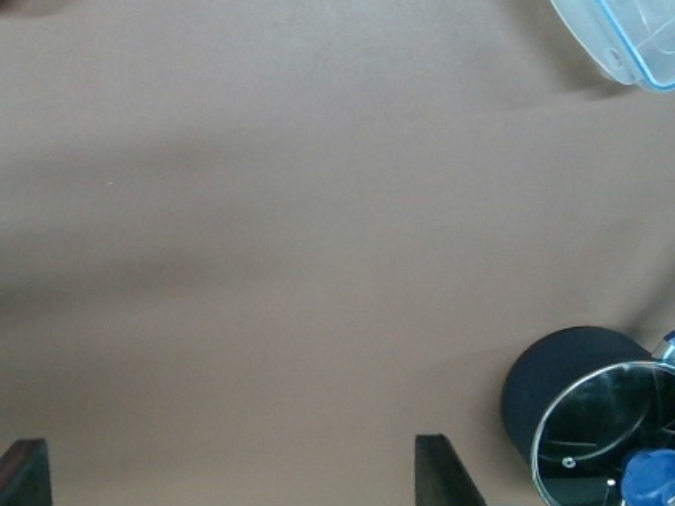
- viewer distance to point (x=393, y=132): 22.0 in
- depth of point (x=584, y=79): 22.3 in
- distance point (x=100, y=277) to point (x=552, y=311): 17.2 in
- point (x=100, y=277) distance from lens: 22.1 in
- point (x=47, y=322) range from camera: 22.4 in
